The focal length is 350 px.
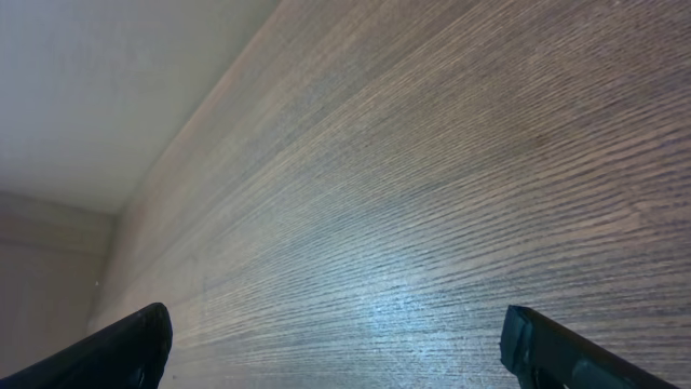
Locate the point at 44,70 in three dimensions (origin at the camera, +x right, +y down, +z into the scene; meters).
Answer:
(-0.437, -0.181, 0.510)

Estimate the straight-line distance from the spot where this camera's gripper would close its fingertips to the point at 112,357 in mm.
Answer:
52

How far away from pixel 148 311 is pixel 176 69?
532mm

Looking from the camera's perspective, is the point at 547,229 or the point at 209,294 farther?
the point at 209,294

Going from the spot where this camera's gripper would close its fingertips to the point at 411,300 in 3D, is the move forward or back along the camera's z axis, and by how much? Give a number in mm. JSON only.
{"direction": "forward", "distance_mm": 83}

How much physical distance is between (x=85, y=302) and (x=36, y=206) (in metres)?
0.252

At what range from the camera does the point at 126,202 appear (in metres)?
0.834

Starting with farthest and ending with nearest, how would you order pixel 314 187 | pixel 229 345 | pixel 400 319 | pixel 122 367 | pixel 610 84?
pixel 229 345, pixel 314 187, pixel 400 319, pixel 610 84, pixel 122 367

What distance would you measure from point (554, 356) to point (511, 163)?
0.101m

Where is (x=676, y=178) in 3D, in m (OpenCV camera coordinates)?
(0.111, -0.005, 0.115)

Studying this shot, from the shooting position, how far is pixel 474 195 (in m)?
0.168

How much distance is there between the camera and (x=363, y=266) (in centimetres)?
20.9

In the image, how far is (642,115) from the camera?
12.6 centimetres

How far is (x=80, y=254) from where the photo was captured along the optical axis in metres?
0.840

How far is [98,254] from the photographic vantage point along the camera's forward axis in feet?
2.829

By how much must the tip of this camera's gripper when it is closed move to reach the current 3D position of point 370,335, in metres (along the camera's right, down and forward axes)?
(0.016, 0.042, 0.096)

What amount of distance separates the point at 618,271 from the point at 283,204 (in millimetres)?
228

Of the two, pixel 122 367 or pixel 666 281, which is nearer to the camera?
pixel 122 367

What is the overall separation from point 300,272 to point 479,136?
5.99 inches

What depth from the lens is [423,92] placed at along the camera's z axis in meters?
0.210

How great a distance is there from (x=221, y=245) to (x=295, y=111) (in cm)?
15.9

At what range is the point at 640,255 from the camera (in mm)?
116

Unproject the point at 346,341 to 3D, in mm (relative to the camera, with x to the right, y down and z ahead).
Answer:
(2, 86, 203)

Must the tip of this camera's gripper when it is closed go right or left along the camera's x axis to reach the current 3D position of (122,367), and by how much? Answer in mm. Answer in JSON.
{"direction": "left", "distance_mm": 47}

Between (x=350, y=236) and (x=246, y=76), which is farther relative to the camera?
(x=246, y=76)

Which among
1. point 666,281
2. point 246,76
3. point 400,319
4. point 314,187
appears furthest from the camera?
point 246,76

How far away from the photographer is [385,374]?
177 mm
